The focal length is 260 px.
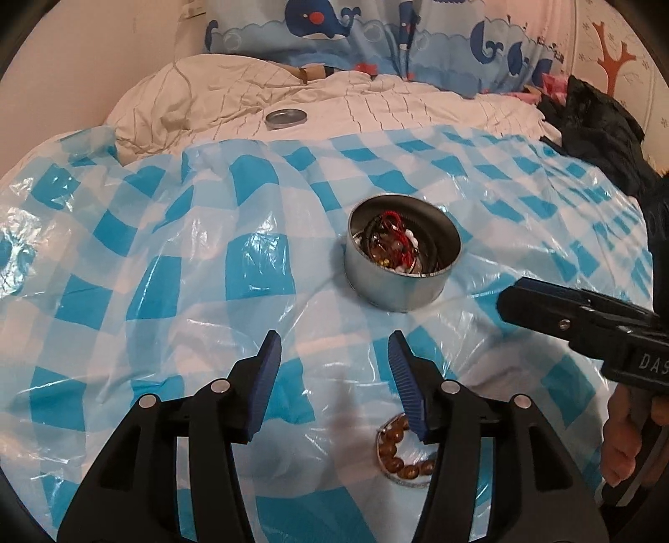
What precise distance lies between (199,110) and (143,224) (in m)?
0.485

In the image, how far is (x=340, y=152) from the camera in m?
0.401

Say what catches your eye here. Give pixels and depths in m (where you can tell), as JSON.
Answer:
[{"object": "cream quilt", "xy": [376, 105], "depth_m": 0.589}, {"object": "bracelet", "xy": [402, 455]}]

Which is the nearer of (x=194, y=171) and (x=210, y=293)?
(x=210, y=293)

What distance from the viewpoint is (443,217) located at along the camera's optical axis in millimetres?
219

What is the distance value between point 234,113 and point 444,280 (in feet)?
2.271

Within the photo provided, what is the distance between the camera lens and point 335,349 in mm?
187

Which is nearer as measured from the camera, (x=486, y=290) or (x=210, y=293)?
(x=210, y=293)

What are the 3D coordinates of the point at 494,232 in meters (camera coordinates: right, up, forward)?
(0.171, 0.042, 0.231)

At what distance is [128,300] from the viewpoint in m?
0.174

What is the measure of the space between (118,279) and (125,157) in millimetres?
298

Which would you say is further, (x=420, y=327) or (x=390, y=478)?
(x=420, y=327)

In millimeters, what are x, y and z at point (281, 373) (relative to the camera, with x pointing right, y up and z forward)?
(-38, -74, 177)

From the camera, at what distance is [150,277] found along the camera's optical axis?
18.4 cm

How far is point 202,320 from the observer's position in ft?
0.589

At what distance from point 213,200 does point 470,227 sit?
279 millimetres

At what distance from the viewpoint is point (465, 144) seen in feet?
1.349

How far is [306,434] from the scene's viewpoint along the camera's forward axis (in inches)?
5.44
